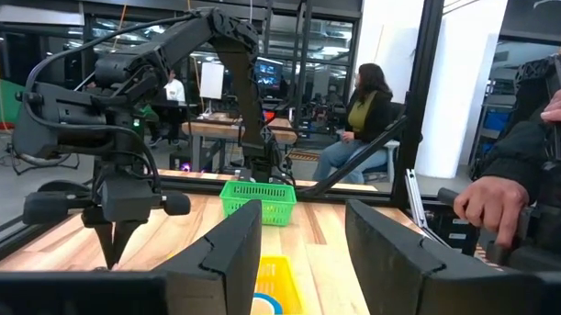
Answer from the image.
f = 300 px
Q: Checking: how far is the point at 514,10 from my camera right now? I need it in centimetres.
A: 446.1 centimetres
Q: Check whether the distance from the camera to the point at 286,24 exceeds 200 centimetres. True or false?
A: true
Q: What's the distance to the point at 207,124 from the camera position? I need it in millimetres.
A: 2039 millimetres
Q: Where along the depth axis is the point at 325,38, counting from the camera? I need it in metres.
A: 4.655 metres
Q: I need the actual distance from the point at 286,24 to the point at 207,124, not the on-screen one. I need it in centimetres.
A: 355.4 centimetres
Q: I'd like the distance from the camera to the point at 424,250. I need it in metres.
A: 0.067 metres
